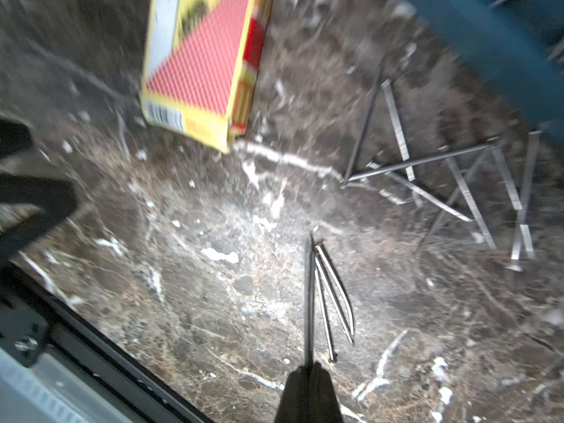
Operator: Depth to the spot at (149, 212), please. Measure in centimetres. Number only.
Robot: 22.6
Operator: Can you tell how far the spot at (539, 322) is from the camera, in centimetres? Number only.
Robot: 15.8
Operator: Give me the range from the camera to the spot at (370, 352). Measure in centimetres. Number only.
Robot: 19.4
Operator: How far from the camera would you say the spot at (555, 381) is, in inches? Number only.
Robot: 6.3
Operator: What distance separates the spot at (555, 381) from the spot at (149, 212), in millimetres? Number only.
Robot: 315
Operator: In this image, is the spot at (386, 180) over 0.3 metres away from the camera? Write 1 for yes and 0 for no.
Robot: 0
